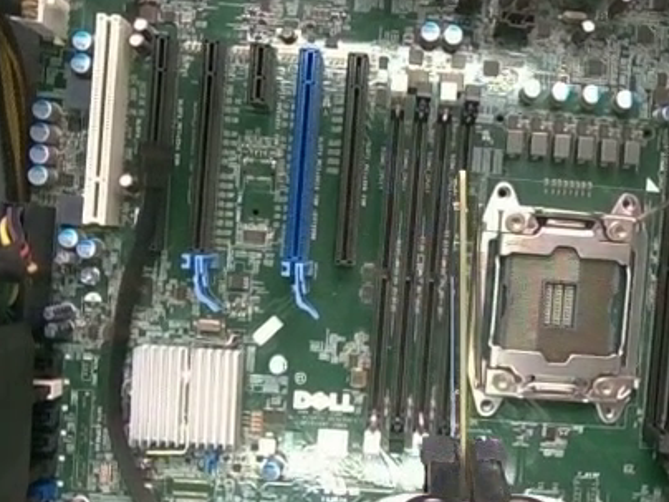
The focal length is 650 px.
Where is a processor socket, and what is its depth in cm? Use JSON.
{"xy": [562, 274], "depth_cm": 28.8}
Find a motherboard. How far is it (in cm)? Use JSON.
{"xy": [419, 241], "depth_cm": 28.5}
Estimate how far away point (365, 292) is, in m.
0.286
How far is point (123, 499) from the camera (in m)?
0.283
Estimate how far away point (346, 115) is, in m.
0.279
